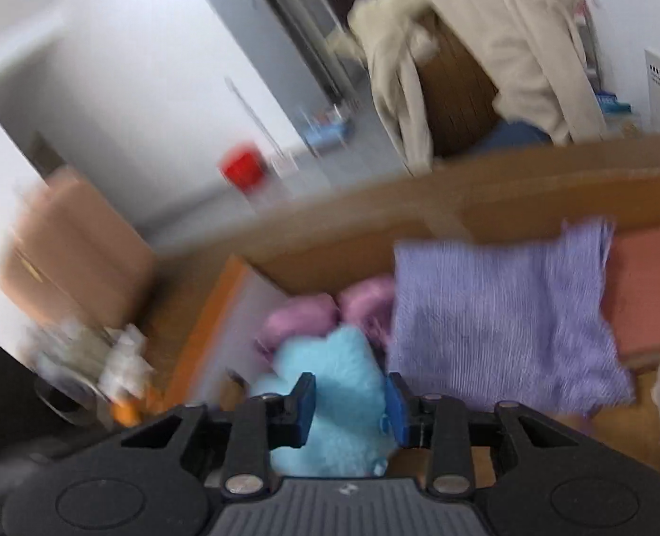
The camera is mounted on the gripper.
### what is distance of the spot at pixel [211, 184] to the camera
(in feet) Round it. Tell me briefly.
10 feet.

### Camera distance of the spot at pixel [179, 104], in feet? Round it. Tell me briefly.
Close to 8 feet.

### Depth-wise, which is further back, the spot at pixel [526, 445] or the spot at pixel [67, 250]? Tell me briefly.
The farther one is the spot at pixel [67, 250].

### what is distance of the spot at pixel [129, 129] to the camera
(in feet) Round it. Tell me briefly.
Maybe 9 feet.

